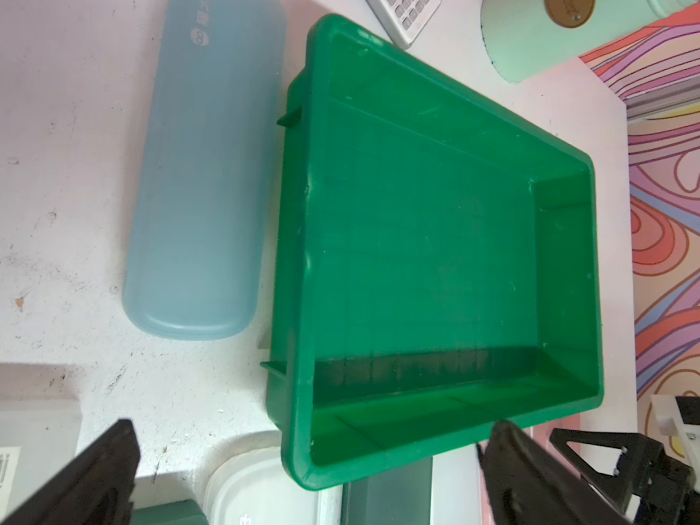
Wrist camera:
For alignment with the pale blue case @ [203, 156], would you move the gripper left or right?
left
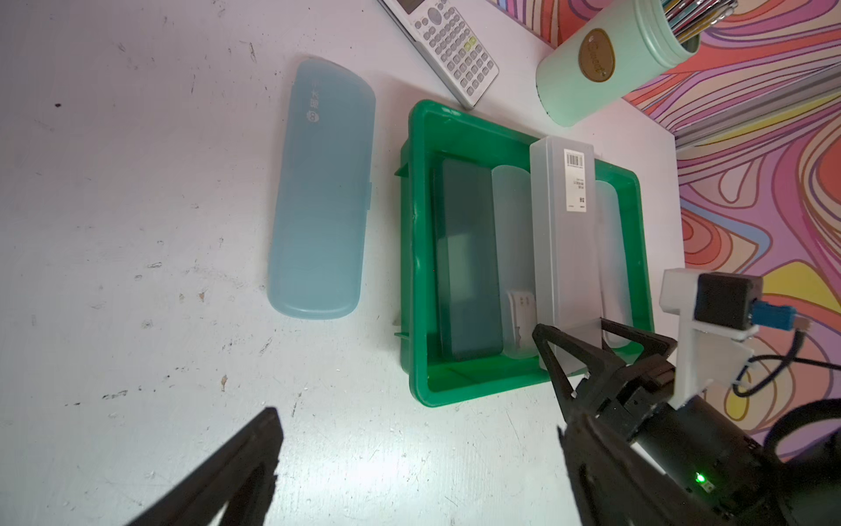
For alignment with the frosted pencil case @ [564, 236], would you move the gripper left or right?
right
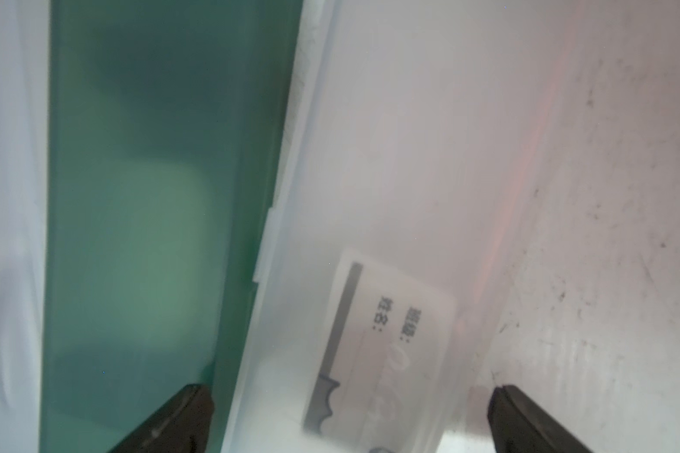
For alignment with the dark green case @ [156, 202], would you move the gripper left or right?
left
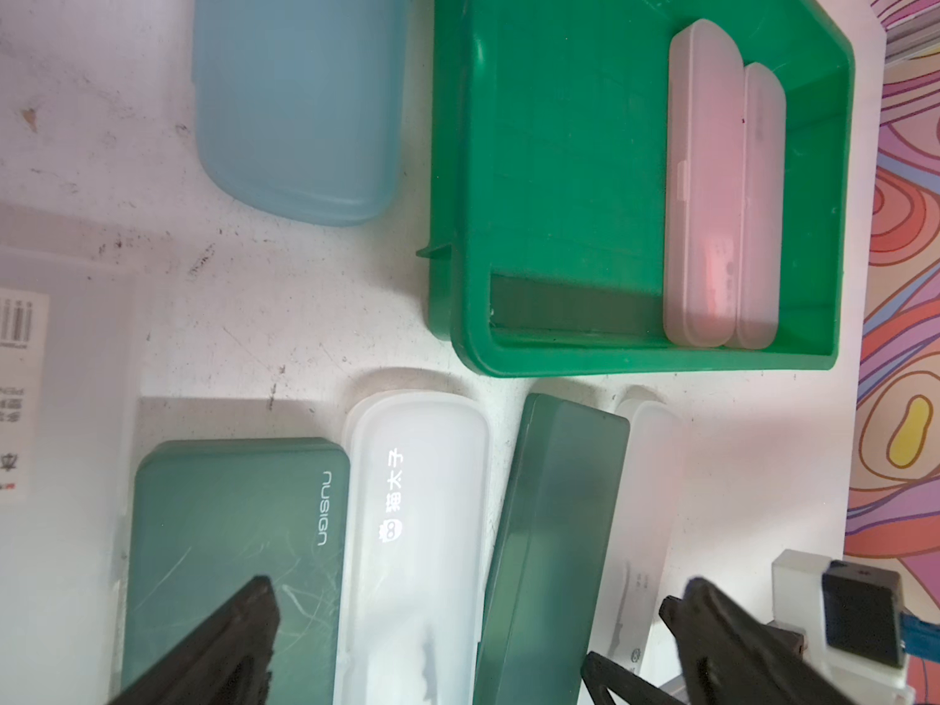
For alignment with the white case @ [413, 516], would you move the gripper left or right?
left
